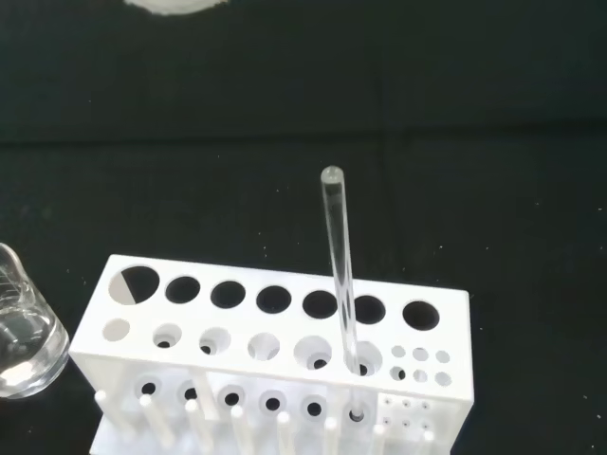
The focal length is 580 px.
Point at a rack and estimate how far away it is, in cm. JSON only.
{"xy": [275, 351], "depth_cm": 34.1}
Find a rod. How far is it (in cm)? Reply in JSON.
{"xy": [340, 274], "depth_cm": 23.9}
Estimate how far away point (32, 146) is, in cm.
56.9
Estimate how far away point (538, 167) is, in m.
0.54
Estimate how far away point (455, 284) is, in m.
0.46
